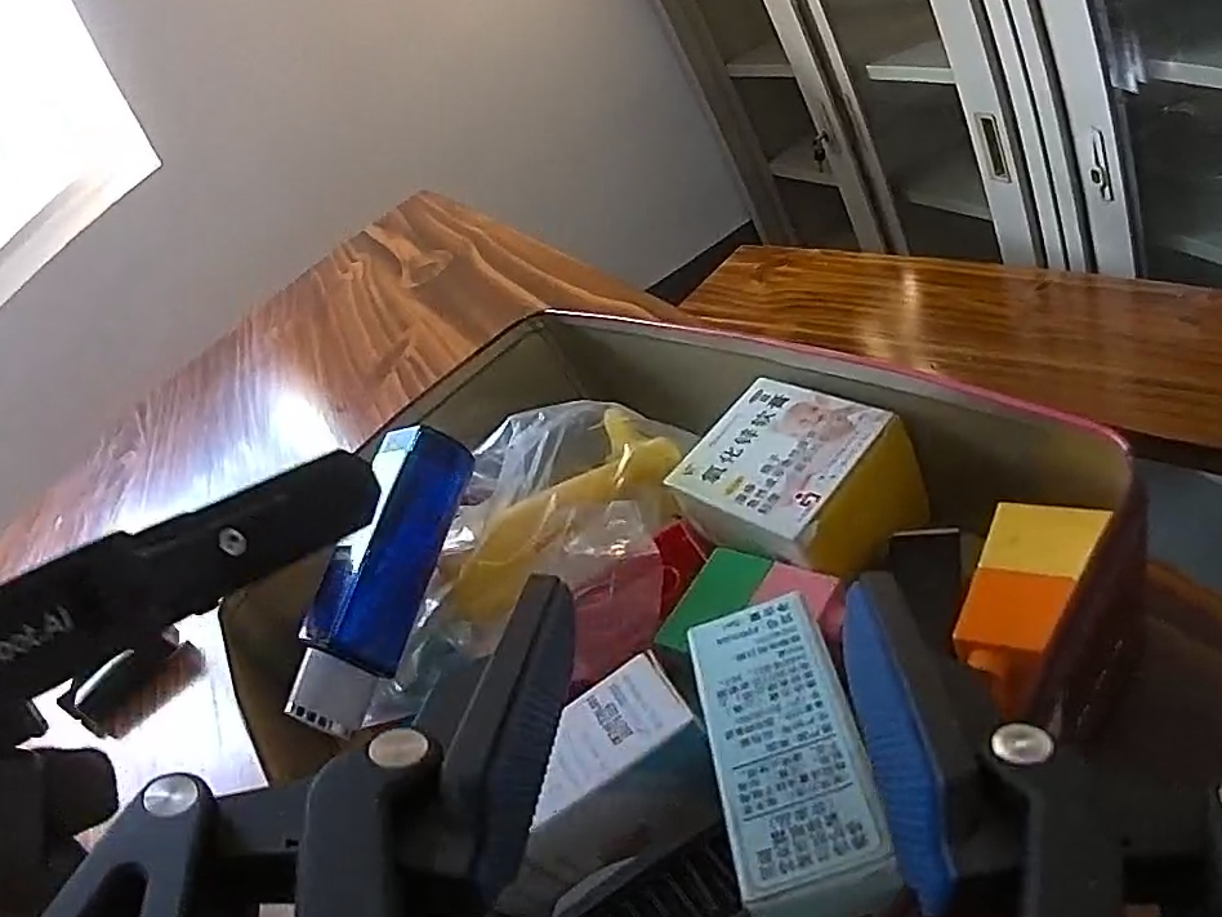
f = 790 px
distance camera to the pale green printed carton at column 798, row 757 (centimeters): 12.0
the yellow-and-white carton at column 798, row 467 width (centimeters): 6.8
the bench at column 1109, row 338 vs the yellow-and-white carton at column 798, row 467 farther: bench
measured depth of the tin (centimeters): 21.2
